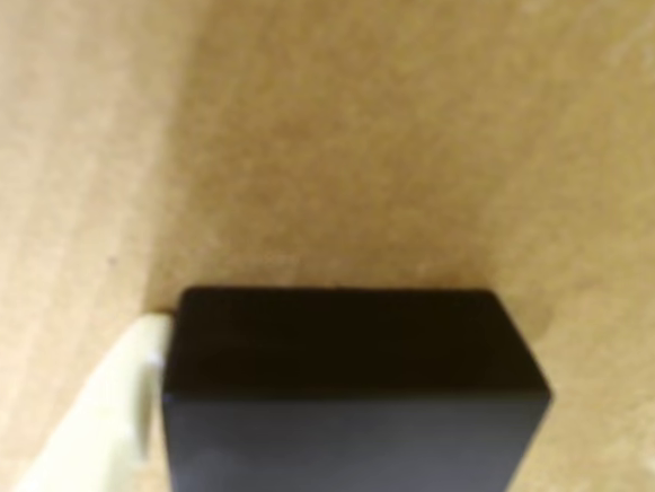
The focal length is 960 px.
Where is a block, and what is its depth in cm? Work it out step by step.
Location: (351, 389)
Endpoints: (164, 389), (549, 389)
Size in the image = 549 − 164 = 385 px
Actual size ≈ 3.9 cm
Distance = focal length × actual size / size in the image = 960 × 3.9 / 385 = 9.7 cm
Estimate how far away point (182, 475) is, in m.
0.10
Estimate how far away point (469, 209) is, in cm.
10.5
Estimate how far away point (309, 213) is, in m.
0.10
